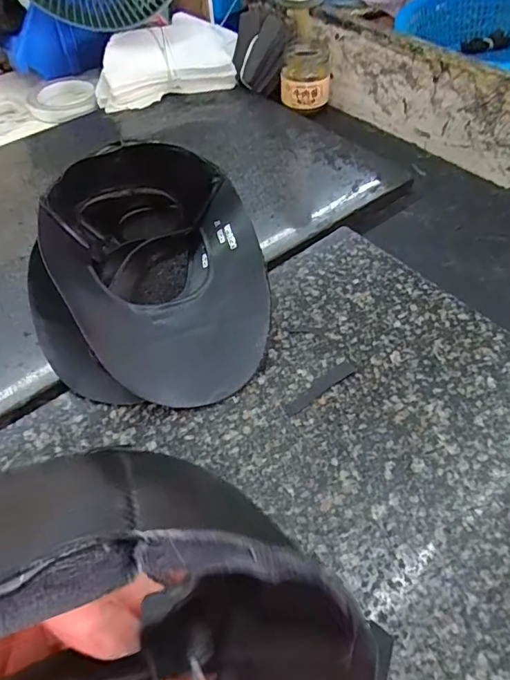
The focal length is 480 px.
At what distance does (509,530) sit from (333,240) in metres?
0.267

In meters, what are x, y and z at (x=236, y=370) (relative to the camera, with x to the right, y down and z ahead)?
(-0.013, 0.022, 0.341)

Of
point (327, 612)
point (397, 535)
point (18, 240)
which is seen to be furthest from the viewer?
point (18, 240)

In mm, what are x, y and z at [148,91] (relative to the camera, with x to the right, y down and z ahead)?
(-139, -323, 626)

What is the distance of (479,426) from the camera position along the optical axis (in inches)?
12.23

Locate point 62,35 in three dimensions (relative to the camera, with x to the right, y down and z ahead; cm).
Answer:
(-26.2, -41.5, 65.7)

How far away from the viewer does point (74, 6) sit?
0.606m

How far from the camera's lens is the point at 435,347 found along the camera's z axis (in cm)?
35.4

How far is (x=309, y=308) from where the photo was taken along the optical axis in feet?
1.258

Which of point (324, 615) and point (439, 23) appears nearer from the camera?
point (324, 615)

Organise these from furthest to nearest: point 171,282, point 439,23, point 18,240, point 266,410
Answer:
point 439,23 → point 18,240 → point 171,282 → point 266,410

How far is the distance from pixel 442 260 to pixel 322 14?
355 millimetres

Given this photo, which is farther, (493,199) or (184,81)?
(184,81)

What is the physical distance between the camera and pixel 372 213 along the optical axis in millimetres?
480

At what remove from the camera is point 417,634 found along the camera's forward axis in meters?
0.239

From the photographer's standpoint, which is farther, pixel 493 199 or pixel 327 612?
pixel 493 199

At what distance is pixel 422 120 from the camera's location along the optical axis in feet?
1.786

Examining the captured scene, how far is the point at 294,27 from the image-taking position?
2.055 ft

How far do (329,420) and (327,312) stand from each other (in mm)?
98

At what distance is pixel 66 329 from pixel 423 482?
10.35 inches

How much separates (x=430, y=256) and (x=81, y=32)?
55.7 cm

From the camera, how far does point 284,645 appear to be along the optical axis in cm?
14.8

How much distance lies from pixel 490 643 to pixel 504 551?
4.7 centimetres
